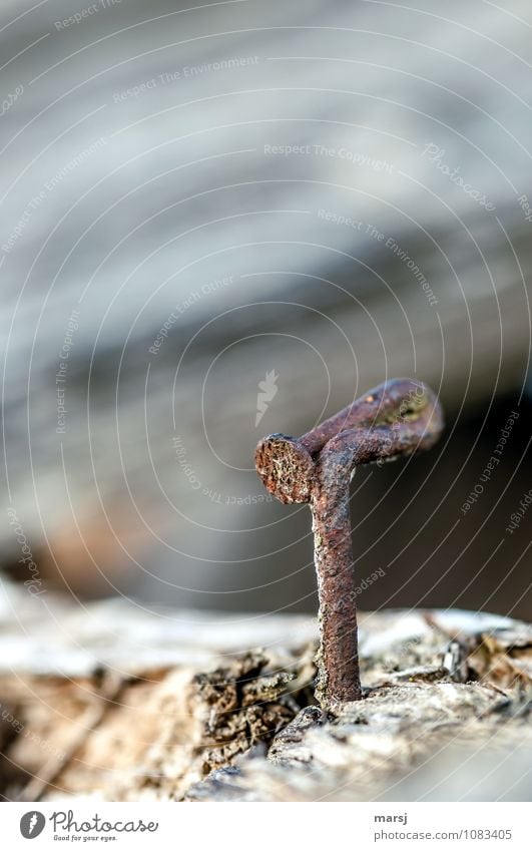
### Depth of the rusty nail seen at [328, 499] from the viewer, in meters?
The rusty nail seen at [328, 499] sits about 0.123 meters away.

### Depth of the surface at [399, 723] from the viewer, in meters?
The surface at [399, 723] sits about 0.119 meters away.

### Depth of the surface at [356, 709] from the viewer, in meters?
The surface at [356, 709] sits about 0.121 meters away.

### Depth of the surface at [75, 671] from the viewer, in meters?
The surface at [75, 671] sits about 0.156 meters away.

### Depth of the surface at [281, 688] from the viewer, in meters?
The surface at [281, 688] sits about 0.137 meters away.

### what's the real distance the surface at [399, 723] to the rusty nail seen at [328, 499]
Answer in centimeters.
Around 2.3 centimeters, point to point.

